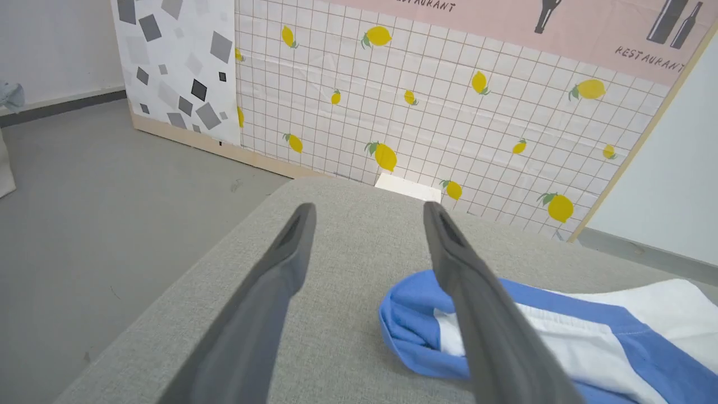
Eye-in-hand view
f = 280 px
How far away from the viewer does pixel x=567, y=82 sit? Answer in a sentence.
The range from the camera to pixel x=567, y=82 is 73.2 cm.
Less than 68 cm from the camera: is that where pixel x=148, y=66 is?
no
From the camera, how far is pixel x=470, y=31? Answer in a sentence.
Pixel x=470, y=31 appears at a camera distance of 74.0 cm.
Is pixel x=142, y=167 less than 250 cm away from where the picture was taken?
yes
